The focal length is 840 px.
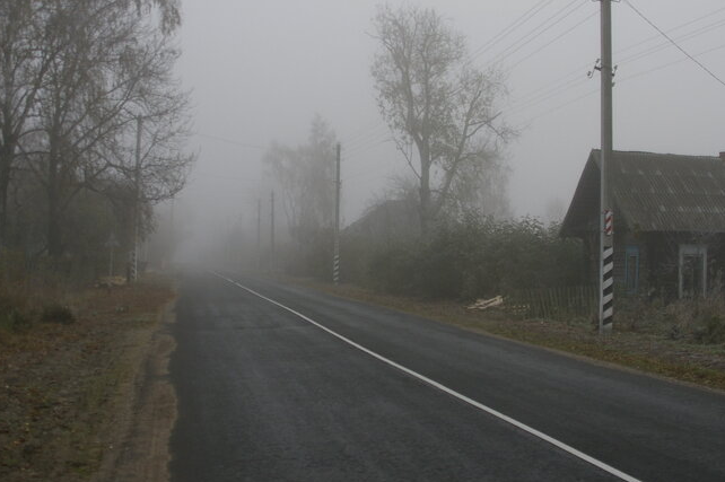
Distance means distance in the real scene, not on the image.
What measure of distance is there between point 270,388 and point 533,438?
411 centimetres

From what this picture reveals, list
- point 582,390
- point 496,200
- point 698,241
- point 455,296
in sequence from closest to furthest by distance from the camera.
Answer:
point 582,390 → point 698,241 → point 455,296 → point 496,200

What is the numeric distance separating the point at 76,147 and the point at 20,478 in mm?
20568

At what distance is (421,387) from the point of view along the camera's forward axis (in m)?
11.2

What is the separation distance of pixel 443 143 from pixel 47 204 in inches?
886

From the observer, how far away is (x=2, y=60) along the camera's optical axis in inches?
875

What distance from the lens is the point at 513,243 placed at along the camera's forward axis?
2943cm

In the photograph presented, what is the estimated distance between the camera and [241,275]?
67.7 metres

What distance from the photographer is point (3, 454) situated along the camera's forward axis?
749cm

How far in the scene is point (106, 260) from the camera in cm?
3732

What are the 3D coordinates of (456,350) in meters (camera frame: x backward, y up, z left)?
(-15.69, -2.00, -1.71)

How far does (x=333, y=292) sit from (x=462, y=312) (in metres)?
12.1

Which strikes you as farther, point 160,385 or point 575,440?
point 160,385

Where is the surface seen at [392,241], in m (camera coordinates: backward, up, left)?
(-40.67, 0.02, -1.40)

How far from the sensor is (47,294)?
834 inches

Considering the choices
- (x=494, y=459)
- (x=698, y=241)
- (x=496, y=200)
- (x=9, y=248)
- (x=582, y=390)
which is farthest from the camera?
(x=496, y=200)

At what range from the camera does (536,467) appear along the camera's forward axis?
7.17 meters

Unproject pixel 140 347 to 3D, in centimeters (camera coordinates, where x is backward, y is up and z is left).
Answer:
(-1603, -205, 430)

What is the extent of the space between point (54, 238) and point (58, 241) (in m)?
0.91

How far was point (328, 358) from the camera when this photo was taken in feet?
46.7

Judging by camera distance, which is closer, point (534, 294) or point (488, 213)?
point (534, 294)

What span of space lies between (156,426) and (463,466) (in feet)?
11.3

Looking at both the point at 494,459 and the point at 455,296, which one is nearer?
the point at 494,459
